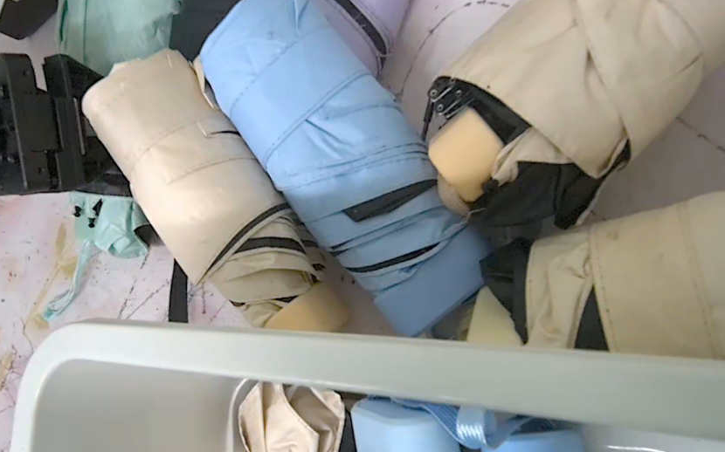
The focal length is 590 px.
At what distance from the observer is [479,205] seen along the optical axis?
9.66 inches

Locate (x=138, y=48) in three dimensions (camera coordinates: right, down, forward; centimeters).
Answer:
(-13.7, -10.0, 34.7)

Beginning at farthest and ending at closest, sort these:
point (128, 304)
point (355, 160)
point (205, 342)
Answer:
point (128, 304), point (355, 160), point (205, 342)

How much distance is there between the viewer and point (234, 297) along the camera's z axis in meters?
0.262

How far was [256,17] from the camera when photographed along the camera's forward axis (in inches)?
10.16

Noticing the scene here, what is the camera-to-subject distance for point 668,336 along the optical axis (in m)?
0.197

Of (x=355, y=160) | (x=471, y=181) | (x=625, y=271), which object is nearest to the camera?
(x=625, y=271)

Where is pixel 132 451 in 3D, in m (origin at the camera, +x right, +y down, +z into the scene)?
(-0.093, 0.085, 0.222)

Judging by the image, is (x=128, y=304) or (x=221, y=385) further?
(x=128, y=304)

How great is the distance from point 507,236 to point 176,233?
145 mm

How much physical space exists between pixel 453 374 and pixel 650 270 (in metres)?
0.106

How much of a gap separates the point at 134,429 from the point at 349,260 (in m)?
0.112

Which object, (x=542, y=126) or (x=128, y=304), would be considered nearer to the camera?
(x=542, y=126)

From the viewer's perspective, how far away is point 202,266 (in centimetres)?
25.8

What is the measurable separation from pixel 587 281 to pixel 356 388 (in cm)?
10.9

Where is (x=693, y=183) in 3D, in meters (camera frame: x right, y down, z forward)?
(0.128, -0.015, 0.251)

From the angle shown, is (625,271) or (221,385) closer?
(625,271)

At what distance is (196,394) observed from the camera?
25.8cm

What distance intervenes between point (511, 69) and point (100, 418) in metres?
0.194

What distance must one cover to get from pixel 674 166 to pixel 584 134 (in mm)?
60

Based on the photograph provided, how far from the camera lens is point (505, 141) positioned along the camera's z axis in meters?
0.223

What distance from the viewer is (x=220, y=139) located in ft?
0.893

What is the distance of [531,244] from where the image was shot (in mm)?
239
